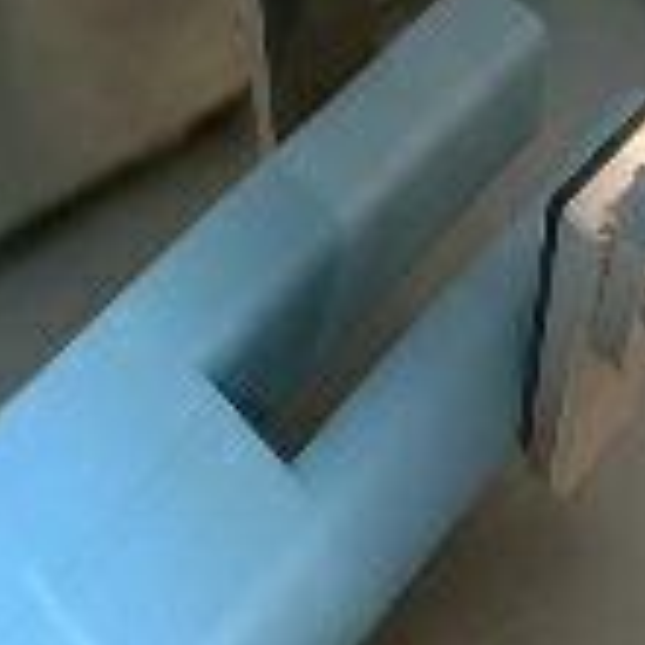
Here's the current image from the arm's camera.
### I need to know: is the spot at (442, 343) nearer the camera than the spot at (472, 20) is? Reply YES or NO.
YES

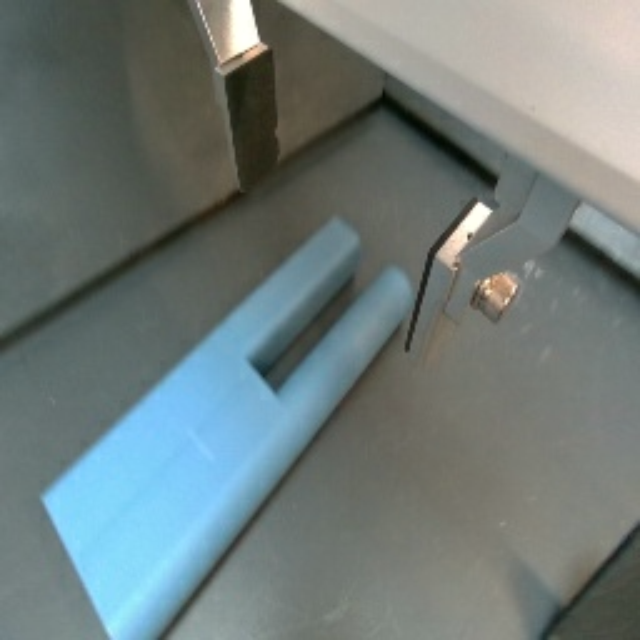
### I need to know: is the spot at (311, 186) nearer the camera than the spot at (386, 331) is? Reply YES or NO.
NO

